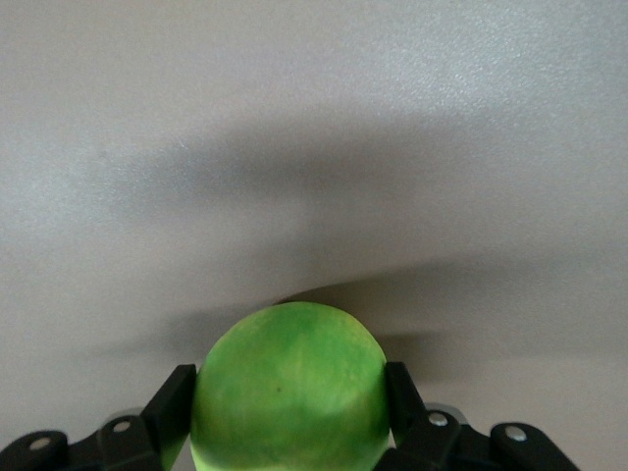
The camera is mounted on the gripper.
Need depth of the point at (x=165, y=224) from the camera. 17.6 centimetres
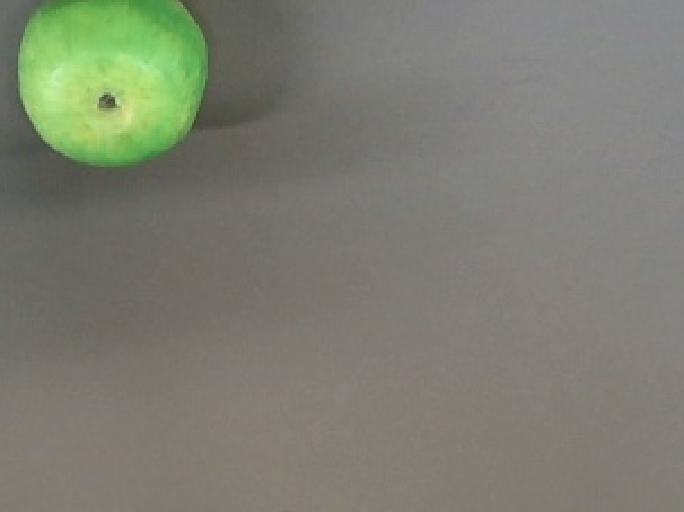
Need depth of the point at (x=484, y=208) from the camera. 44.7 centimetres
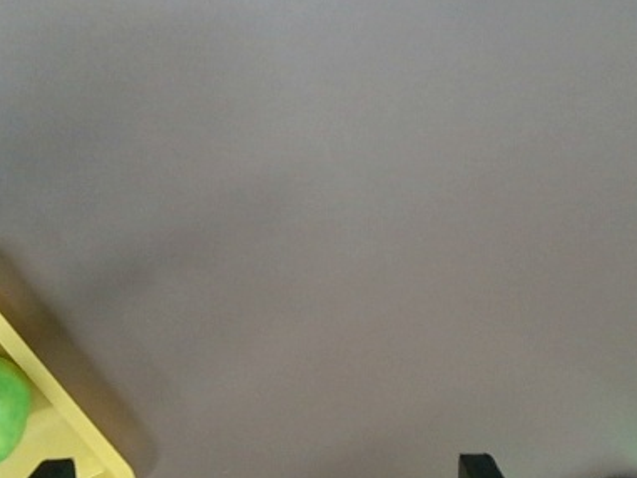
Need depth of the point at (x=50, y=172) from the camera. 44.8 centimetres
